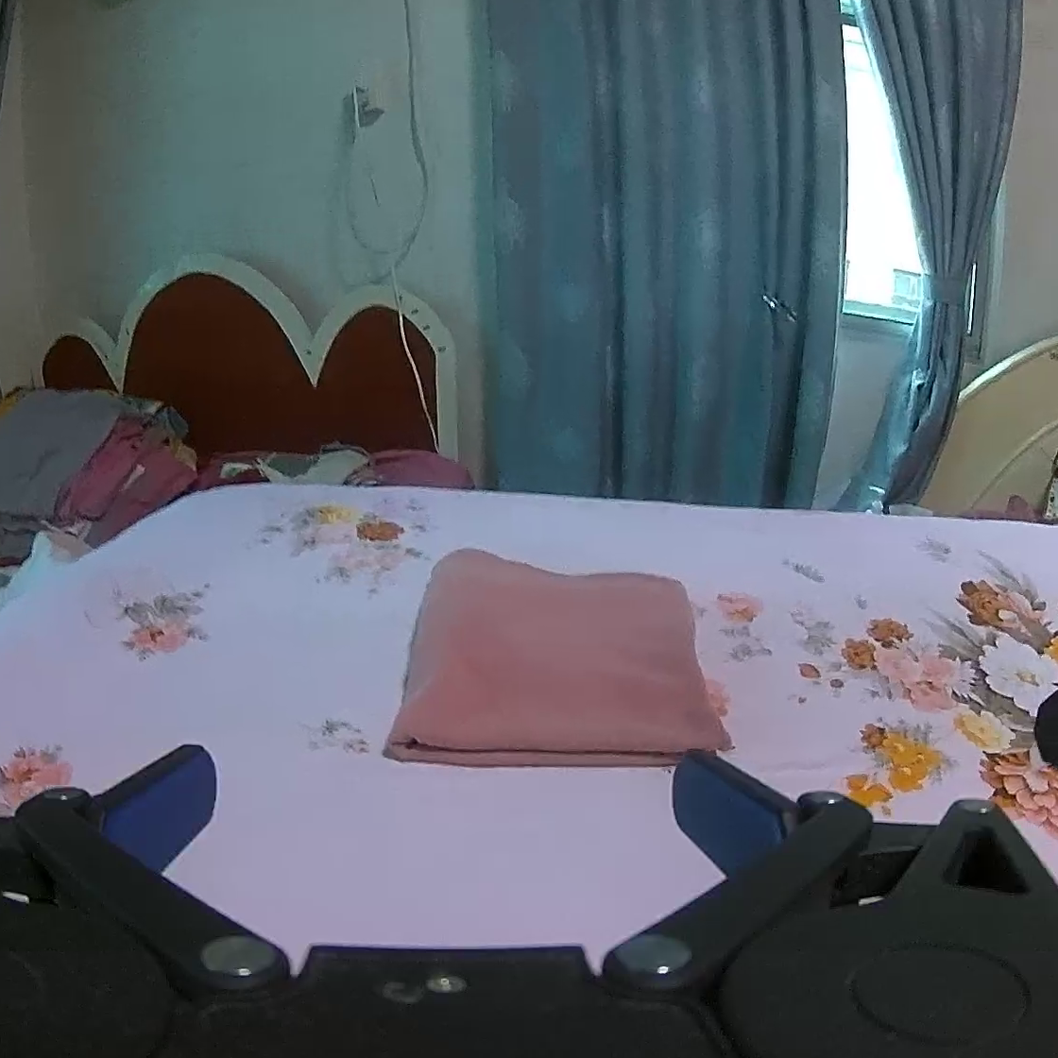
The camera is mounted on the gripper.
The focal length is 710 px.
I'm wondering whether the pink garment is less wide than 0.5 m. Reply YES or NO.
YES.
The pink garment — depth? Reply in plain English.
The pink garment appears at a camera distance of 0.60 m.
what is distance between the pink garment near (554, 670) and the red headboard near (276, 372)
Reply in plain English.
distance from the pink garment to the red headboard is roughly 1.53 m
